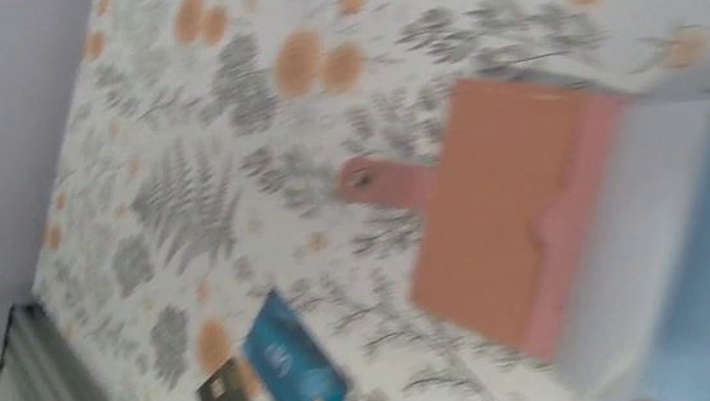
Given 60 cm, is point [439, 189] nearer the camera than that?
yes
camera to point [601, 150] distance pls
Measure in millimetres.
209 mm or so.
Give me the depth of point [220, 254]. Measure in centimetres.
Its depth is about 38.4 cm.
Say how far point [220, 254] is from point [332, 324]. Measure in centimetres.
Just about 11.8 cm.
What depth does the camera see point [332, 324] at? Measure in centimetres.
I'd say 30.1 cm.
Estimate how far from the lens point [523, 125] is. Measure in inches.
Close to 8.8 in.
